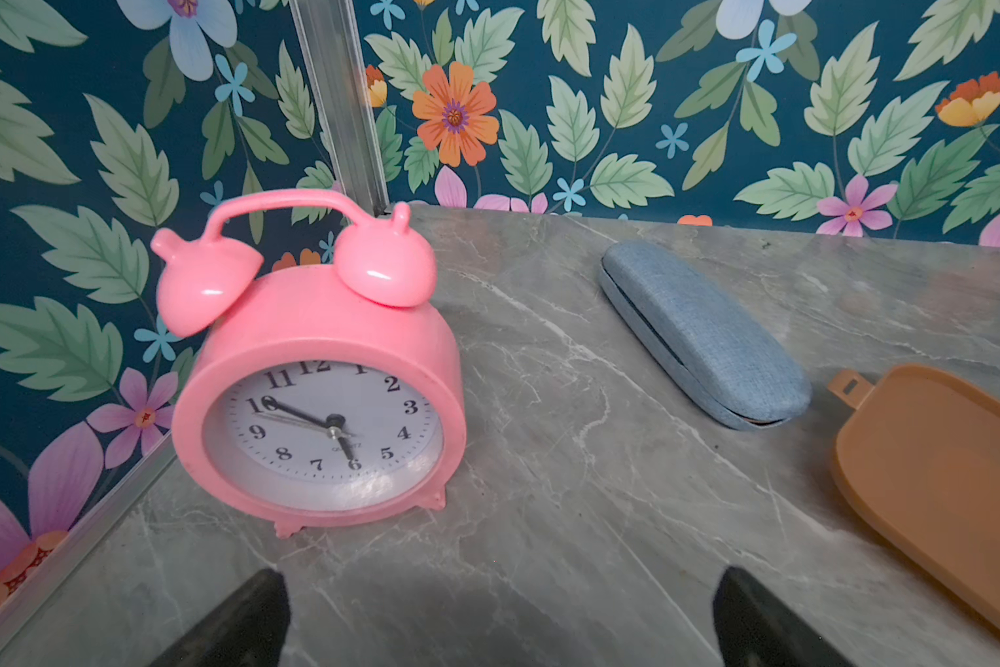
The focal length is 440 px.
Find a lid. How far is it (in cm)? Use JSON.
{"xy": [723, 356], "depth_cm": 23.7}
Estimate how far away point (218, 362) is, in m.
0.14
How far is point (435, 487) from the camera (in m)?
0.20
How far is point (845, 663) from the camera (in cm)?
6.6
